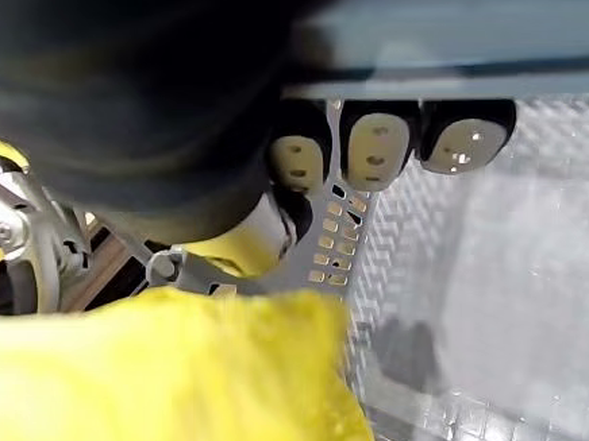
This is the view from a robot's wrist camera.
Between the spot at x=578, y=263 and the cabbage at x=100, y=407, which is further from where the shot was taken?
spot at x=578, y=263

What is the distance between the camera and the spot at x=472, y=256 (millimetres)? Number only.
345

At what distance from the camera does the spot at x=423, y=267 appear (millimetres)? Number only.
359

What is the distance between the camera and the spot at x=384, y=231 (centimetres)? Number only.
37.3

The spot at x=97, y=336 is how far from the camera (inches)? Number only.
4.3

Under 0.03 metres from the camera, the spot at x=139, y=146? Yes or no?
no

